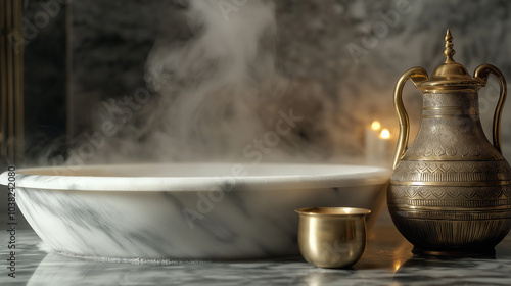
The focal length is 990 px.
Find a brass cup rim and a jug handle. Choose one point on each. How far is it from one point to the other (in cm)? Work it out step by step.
Brass cup rim: pixel (333, 211), depth: about 117.8 cm
Jug handle: pixel (401, 109), depth: about 130.8 cm
Difference in the image plane: about 16.0 cm
Depth difference = 130.8 - 117.8 = 13.0 cm
Total distance = sqrt(difference in the image plane^2 + depth difference^2) = sqrt(16.0^2 + 13.0^2) = 20.6 cm
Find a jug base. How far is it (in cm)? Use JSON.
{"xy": [456, 252], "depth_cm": 123.0}
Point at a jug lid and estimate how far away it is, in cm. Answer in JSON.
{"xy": [450, 74], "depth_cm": 124.5}
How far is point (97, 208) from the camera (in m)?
1.142
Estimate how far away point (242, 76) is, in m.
1.701
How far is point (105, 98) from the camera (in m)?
1.702
